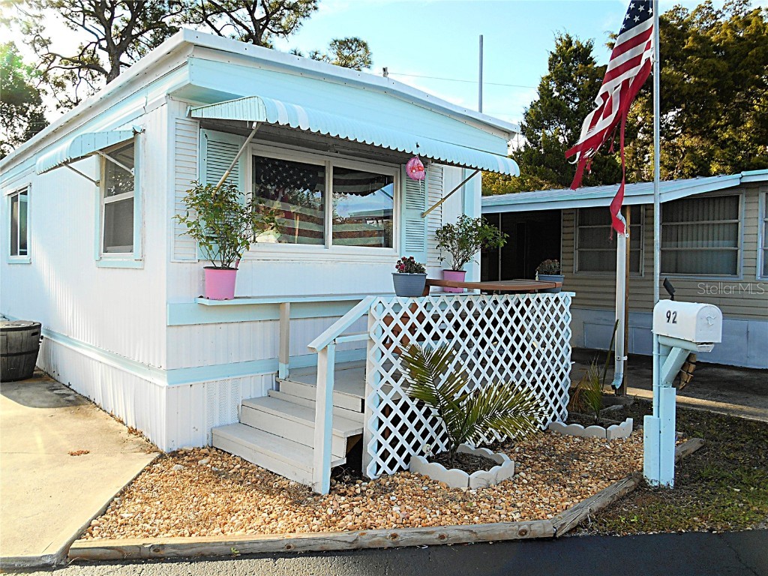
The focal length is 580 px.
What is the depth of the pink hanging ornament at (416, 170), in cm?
429.4
